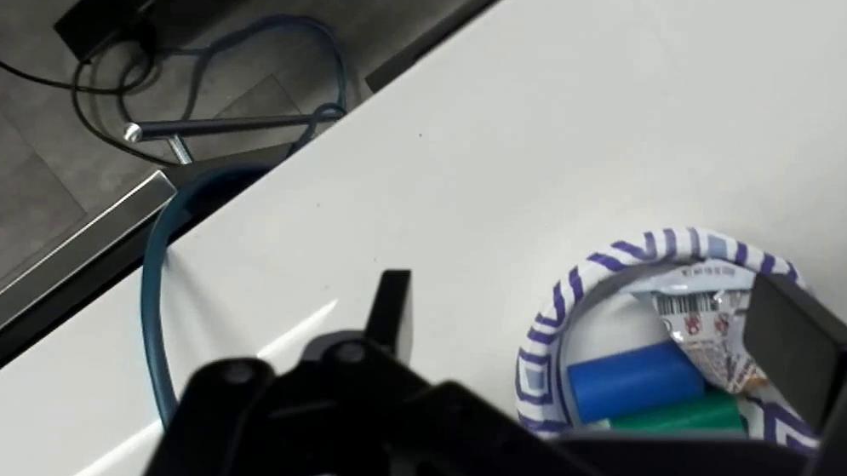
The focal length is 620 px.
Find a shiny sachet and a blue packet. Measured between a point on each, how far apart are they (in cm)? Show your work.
Shiny sachet: pixel (703, 330), depth: about 28.5 cm
Blue packet: pixel (634, 381), depth: about 30.3 cm
Offset in the image plane: about 3.8 cm
Depth offset = 30.3 - 28.5 = 1.8 cm
Total distance = sqrt(offset in the image plane^2 + depth offset^2) = sqrt(3.8^2 + 1.8^2) = 4.2 cm
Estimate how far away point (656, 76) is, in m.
0.301
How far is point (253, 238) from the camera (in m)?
0.319
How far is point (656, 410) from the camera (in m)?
0.311
